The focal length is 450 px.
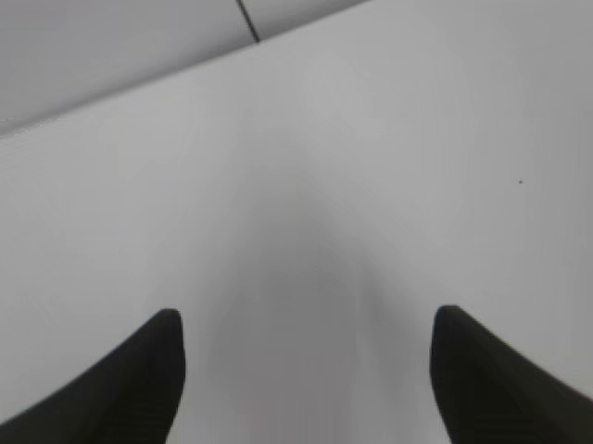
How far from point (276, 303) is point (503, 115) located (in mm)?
176

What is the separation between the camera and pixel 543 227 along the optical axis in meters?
0.241

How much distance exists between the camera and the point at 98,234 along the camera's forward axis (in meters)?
0.346

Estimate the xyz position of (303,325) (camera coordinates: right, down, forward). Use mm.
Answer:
(4, 68, 262)

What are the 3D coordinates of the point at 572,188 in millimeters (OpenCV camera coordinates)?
(146, -10, 244)

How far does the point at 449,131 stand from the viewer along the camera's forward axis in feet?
0.920

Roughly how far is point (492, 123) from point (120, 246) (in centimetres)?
26.4

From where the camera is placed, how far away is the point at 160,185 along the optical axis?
34.6 centimetres

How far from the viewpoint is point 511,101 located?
275 mm

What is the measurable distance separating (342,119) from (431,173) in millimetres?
75

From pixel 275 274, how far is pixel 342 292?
4.5 cm

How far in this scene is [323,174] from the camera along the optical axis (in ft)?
0.983

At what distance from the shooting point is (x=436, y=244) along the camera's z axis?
255 mm

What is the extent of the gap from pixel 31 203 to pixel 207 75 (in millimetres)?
181

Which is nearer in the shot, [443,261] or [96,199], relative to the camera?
[443,261]

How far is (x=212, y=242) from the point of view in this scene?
0.308 metres

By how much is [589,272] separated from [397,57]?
0.179 metres

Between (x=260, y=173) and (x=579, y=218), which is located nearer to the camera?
(x=579, y=218)

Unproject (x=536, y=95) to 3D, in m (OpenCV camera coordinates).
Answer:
(0.141, -0.066, 0.271)

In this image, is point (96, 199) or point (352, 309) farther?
point (96, 199)

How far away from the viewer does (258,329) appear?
0.887ft
